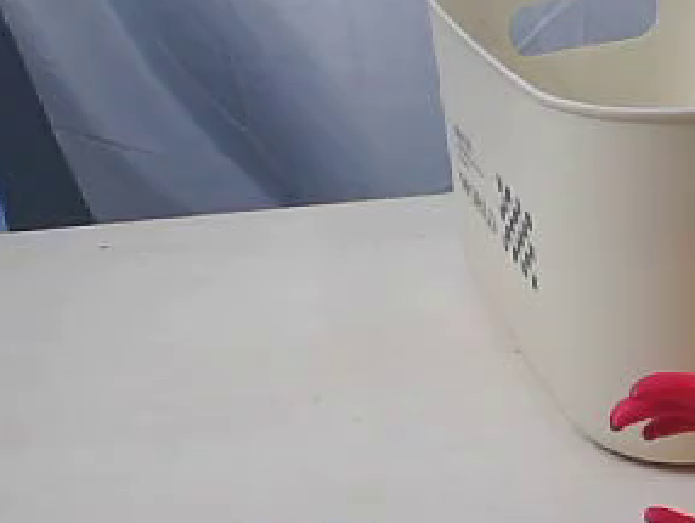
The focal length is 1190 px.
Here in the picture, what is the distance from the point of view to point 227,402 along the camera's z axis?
1.712ft

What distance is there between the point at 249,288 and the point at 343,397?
0.124m

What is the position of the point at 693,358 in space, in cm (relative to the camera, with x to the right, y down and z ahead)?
(12.1, 3.4, 42.2)

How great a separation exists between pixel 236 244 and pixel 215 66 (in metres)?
0.279

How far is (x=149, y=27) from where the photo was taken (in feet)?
3.018

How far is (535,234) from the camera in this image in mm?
439

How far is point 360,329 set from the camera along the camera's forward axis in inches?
22.42

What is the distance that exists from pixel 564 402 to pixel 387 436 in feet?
0.243

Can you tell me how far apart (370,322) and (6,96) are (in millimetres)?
546

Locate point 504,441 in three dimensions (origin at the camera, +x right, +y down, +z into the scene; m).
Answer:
(0.062, 0.071, 0.475)

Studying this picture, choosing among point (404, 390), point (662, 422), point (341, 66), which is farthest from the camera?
point (341, 66)

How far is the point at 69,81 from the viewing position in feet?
3.163

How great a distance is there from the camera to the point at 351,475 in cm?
46.6

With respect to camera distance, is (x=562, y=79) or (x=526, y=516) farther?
(x=562, y=79)

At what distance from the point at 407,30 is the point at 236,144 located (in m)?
0.199

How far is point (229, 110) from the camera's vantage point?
93.8 cm

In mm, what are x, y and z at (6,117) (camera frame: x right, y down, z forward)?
(-290, -121, 1010)

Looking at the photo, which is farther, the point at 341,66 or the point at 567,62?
the point at 341,66

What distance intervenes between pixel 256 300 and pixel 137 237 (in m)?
0.121

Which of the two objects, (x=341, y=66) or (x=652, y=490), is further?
(x=341, y=66)

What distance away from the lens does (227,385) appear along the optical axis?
534 millimetres

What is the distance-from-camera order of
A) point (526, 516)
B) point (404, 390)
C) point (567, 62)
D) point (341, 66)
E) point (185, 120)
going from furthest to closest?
point (185, 120) → point (341, 66) → point (567, 62) → point (404, 390) → point (526, 516)

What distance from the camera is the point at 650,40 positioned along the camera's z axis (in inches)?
24.52
